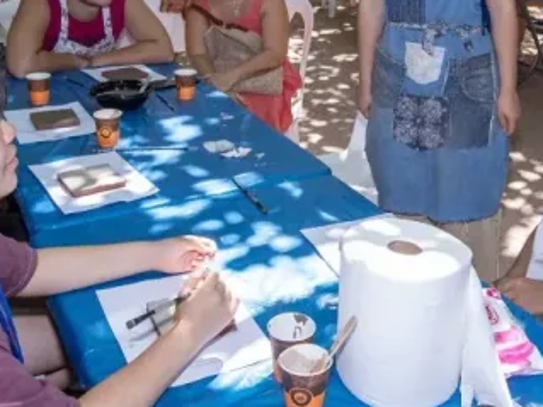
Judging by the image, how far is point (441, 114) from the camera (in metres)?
2.65

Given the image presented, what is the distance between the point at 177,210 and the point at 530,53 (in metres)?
5.23

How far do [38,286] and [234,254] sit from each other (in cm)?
42

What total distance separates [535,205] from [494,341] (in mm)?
2933

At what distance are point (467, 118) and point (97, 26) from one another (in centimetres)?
172

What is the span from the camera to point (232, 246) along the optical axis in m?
2.00

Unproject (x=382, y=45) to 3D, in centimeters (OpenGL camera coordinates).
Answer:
(36, 52, -274)

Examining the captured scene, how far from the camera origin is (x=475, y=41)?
2.60 meters

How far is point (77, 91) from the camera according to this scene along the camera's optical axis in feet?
10.6

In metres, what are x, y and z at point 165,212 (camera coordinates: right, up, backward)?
(-0.26, -0.02, -2.21)

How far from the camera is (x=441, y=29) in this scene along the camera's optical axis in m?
2.58

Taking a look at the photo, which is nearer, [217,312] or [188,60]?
[217,312]

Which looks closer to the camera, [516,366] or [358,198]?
[516,366]

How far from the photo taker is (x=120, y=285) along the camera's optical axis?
187 cm

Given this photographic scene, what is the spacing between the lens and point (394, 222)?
1418 mm

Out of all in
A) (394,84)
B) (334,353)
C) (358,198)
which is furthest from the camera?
(394,84)

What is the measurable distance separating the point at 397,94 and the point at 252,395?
1.45 metres

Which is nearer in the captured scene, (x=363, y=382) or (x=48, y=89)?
(x=363, y=382)

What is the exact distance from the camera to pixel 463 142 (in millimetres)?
2701

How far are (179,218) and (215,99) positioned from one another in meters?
1.04

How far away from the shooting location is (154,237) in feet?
6.82

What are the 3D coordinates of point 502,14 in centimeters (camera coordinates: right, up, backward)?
(73, 59, -261)

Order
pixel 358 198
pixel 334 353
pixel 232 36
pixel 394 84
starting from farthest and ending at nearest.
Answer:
pixel 232 36 → pixel 394 84 → pixel 358 198 → pixel 334 353
